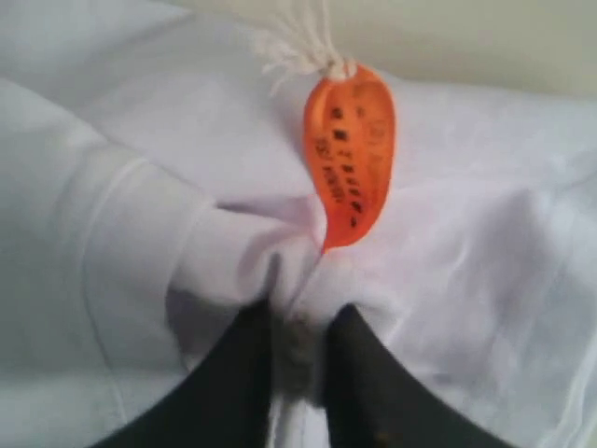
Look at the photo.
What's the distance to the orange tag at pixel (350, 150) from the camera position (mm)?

126

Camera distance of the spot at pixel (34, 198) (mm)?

108

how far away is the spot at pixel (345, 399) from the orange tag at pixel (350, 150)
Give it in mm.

65

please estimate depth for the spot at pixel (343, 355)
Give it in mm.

90

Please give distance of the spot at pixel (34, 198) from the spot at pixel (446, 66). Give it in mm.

111

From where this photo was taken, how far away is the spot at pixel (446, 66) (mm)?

128

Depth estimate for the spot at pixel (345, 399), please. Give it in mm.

86

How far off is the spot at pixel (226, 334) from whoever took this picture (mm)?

96

